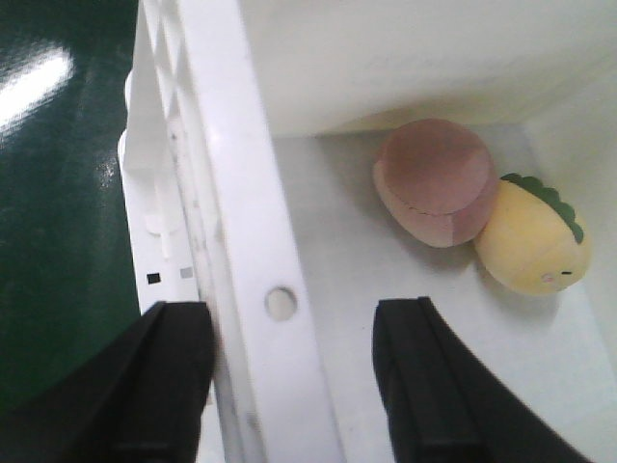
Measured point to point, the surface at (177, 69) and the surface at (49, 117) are 253 millimetres apart.
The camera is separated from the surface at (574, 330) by 382 millimetres.
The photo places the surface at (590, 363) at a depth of 378 millimetres.
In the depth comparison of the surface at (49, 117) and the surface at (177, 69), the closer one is the surface at (177, 69).
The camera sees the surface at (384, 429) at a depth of 314 millimetres.
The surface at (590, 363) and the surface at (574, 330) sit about 28 millimetres from each other.
